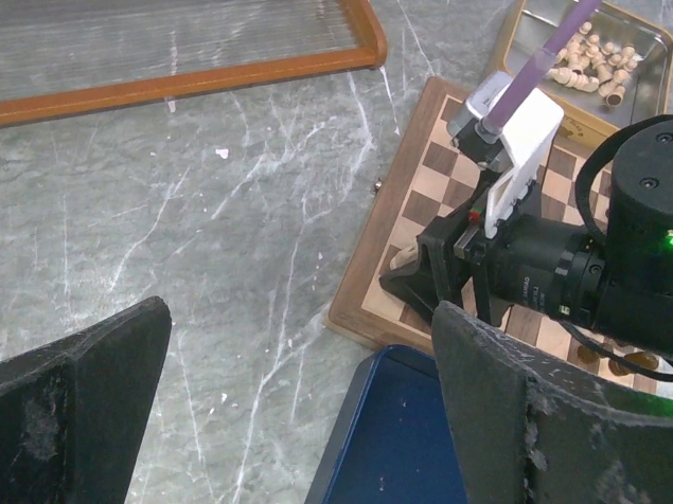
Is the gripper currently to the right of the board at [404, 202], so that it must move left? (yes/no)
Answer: No
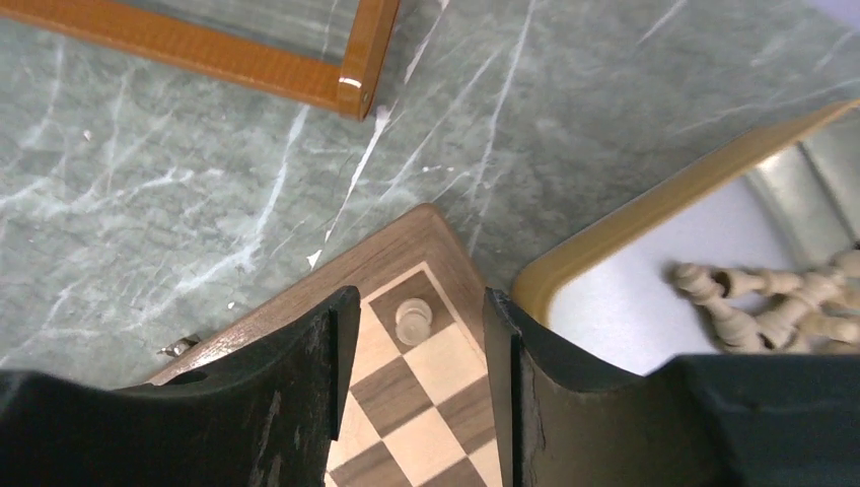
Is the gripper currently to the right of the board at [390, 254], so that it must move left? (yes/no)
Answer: Yes
